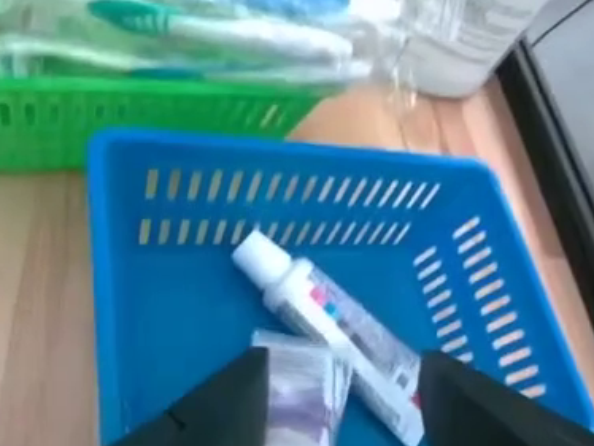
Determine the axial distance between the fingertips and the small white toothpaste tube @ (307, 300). about 8.0 centimetres
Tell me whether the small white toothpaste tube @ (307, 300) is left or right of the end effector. left
